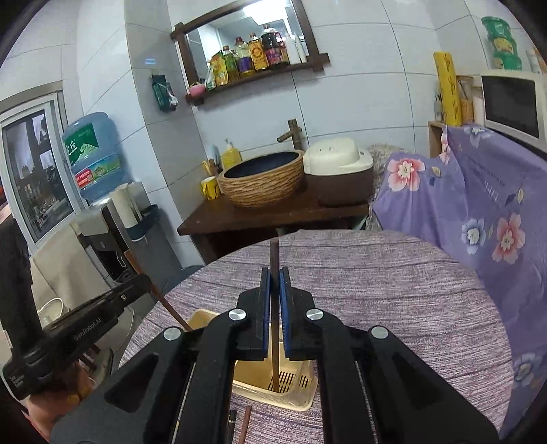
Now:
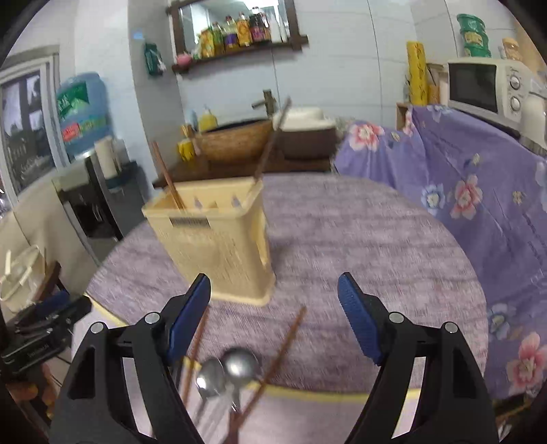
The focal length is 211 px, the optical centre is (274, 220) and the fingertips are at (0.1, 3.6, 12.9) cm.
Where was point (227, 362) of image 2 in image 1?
out of view
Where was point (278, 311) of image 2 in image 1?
[319, 416]
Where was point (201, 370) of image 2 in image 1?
out of view
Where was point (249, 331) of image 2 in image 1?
[291, 435]
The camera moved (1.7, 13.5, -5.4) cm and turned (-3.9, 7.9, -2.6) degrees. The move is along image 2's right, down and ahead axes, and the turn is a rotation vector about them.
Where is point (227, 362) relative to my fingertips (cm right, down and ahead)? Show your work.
Same point in image 1: out of view, so can't triangulate
Depth by eye ≈ 19.2 cm
Right of the camera ≈ -5.2 cm
Down from the camera ≈ 15.9 cm
From the fingertips = (right, down, depth) − fingertips = (-5.2, 15.9, 19.2) − (0.1, 3.6, 12.9) = (-5.3, 12.3, 6.3) cm
Between the fingers? no
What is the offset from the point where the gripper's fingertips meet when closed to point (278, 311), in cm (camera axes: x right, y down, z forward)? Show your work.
Same point in image 1: (319, 416)
Lens distortion: too large to triangulate
Depth by eye ≈ 26.4 cm
Right of the camera ≈ 0.6 cm
Down from the camera ≈ 12.3 cm
From the fingertips = (right, down, depth) − fingertips = (0.6, 12.3, 26.4) − (0.1, 3.6, 12.9) = (0.5, 8.7, 13.5) cm
Between the fingers? no
